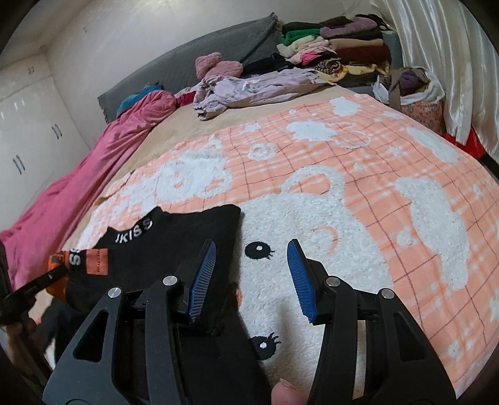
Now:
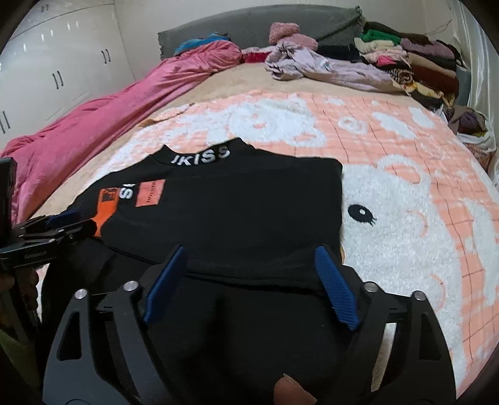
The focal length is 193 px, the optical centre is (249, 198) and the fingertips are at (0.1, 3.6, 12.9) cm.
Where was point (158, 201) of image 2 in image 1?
[107, 272]
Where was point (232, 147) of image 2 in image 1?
[153, 217]
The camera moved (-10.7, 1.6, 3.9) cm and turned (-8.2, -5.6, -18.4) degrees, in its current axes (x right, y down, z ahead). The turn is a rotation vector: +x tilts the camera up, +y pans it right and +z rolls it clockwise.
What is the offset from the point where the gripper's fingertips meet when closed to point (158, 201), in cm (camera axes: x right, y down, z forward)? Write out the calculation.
Match in image 1: (107, 272)
Lens distortion: too large to triangulate
Depth ≈ 23.3 cm
Right of the camera ≈ -11.9 cm
Down from the camera ≈ 0.3 cm
From the fingertips = (right, down, depth) - fingertips = (-11.9, 0.3, 23.3) - (0.1, 3.6, 12.9) = (-12.0, -3.3, 10.4) cm
Is that point where the fingertips would close? no
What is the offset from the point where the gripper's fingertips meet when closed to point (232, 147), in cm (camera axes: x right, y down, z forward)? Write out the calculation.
Match in image 1: (153, 217)
Lens distortion: too large to triangulate
Depth ≈ 28.2 cm
Right of the camera ≈ -2.6 cm
Down from the camera ≈ -7.7 cm
From the fingertips = (right, down, depth) - fingertips = (-2.6, -7.7, 28.2) - (0.1, 3.6, 12.9) = (-2.7, -11.3, 15.3) cm
Is that point where the fingertips would close? no
